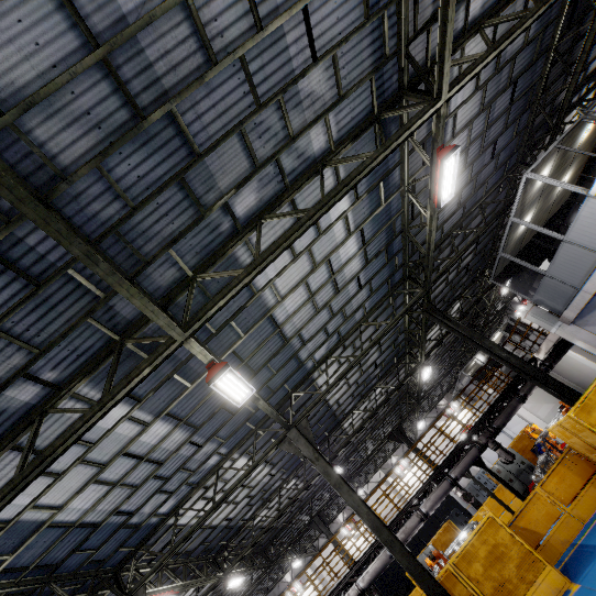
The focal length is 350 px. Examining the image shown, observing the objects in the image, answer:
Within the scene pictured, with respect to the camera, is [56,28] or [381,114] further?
[381,114]

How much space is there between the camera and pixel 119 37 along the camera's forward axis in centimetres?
444

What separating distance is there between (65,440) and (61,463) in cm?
240

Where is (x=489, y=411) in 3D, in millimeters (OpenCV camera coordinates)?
(9134, 5491, 17303)

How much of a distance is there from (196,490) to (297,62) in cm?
1305

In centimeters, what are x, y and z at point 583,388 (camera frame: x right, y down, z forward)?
(1795, 579, 2325)

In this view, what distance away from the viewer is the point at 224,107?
234 inches

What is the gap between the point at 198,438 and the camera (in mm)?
10783

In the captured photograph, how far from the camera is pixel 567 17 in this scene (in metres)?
12.6

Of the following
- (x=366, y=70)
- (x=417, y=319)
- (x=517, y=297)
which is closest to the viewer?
(x=366, y=70)

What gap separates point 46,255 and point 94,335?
73.1 inches

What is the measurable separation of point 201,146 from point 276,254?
2325 millimetres

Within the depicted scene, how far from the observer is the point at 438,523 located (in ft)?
87.6

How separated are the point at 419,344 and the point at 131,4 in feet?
58.4

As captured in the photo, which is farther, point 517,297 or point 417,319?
point 517,297

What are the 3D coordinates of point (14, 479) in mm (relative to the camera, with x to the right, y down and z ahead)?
(-4852, 3121, 5642)

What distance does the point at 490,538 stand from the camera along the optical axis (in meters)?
10.5

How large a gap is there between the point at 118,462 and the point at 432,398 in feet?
113

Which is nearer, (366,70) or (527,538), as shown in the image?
(366,70)

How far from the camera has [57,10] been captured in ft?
13.1

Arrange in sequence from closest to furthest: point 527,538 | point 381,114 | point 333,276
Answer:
point 381,114
point 333,276
point 527,538

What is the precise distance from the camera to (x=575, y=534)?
1165 cm

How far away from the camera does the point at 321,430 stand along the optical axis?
18.5 meters
